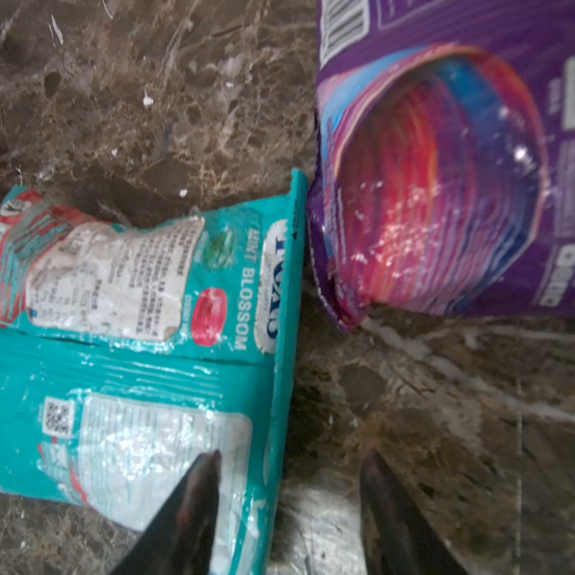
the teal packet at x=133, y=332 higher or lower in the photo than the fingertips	higher
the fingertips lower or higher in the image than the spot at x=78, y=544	higher
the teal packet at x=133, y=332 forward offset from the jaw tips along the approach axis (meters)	0.03
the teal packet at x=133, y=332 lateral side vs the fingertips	left
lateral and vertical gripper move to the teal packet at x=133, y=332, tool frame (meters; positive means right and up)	[-0.05, 0.03]
